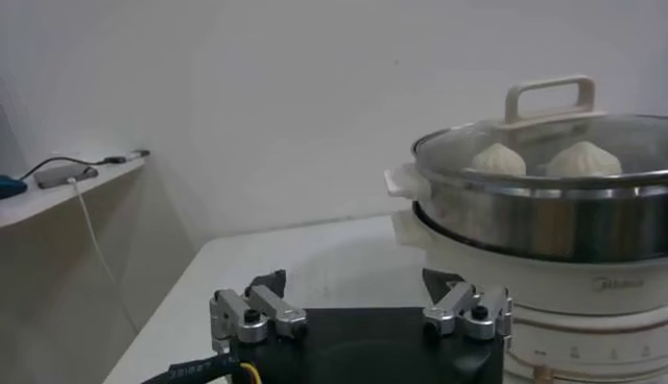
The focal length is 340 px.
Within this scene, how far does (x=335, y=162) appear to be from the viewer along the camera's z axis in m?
0.754

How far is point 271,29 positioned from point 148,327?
1.864ft

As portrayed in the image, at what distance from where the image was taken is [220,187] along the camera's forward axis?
0.768 meters

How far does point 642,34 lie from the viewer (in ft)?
2.278

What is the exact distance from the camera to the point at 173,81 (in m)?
0.700

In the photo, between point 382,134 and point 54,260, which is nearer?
point 382,134

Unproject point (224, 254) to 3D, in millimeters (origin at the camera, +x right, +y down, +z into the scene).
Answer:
(-232, 121, 707)

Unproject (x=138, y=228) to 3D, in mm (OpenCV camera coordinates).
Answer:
(-465, 76, 795)

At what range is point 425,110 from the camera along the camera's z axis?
2.367 ft

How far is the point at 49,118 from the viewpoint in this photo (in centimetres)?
72.0

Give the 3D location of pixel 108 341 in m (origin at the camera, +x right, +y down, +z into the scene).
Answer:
(-0.604, 0.385, 0.894)

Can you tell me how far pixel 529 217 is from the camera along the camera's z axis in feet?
0.905

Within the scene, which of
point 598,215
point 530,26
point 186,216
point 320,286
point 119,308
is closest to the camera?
point 598,215

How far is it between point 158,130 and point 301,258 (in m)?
0.414

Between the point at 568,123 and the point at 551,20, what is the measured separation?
0.442 meters

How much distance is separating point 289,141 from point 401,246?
0.323m

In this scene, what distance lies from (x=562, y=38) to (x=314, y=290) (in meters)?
0.691

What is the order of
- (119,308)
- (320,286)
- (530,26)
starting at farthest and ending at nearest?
1. (119,308)
2. (530,26)
3. (320,286)

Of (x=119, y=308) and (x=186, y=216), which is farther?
(x=119, y=308)

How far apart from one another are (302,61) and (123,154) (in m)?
0.429

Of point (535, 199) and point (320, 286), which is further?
point (320, 286)

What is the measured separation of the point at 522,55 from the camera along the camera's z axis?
691 mm

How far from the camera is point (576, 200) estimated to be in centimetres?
25.5
